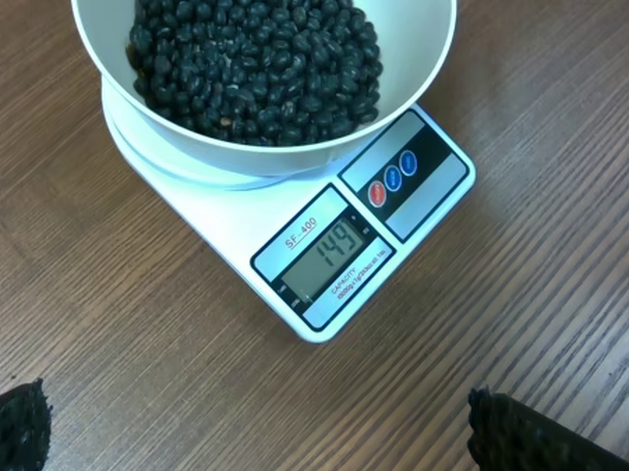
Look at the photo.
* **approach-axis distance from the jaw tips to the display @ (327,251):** 15.9 cm
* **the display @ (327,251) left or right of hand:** right
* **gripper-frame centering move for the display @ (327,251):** right 3.2 cm, down 4.0 cm
